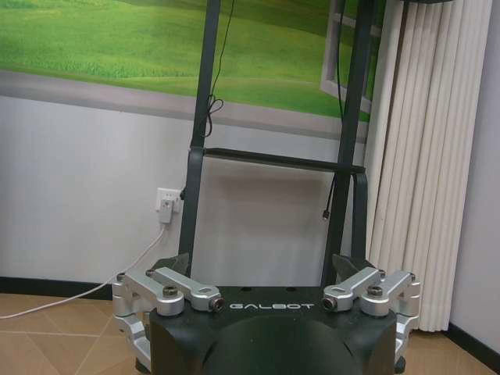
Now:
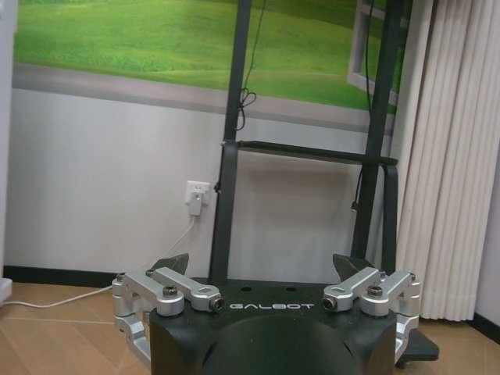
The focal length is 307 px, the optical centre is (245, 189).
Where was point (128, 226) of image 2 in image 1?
[97, 234]
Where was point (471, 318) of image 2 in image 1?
[446, 328]
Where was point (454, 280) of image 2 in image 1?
[428, 289]
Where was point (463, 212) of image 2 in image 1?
[436, 221]
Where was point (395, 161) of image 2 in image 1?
[364, 169]
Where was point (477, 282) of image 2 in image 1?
[452, 291]
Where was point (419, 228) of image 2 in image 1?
[391, 237]
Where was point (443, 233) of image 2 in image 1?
[416, 242]
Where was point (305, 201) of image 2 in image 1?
[278, 209]
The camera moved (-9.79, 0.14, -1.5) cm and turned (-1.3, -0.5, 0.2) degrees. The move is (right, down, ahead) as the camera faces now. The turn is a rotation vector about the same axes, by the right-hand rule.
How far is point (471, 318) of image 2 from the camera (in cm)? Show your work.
In image 1: (446, 328)
Lens distortion: small
With the camera's turn undone = (446, 328) rotated by (1.3, 0.5, -0.2) degrees = (448, 320)
Shift in x = 448 − 471 = -23 px
Pixels from centre = 448 − 245 = 203 px
Depth = (focal length × move right − pixels from centre × move ahead) / shift = (307 × (-9.79) − 203 × (-1.5)) / (-23) = (-3005.53 − (-304.5)) / (-23) = -2701.03 / (-23) = 117.4 cm
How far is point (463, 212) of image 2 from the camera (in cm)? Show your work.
In image 1: (436, 221)
Lens distortion: small
With the camera's turn undone = (436, 221) rotated by (1.3, 0.5, -0.2) degrees = (439, 213)
Shift in x = 439 − 463 = -24 px
Pixels from centre = 439 − 245 = 194 px
Depth = (focal length × move right − pixels from centre × move ahead) / shift = (307 × (-9.79) − 194 × (-1.5)) / (-24) = (-3005.53 − (-291)) / (-24) = -2714.53 / (-24) = 113.1 cm
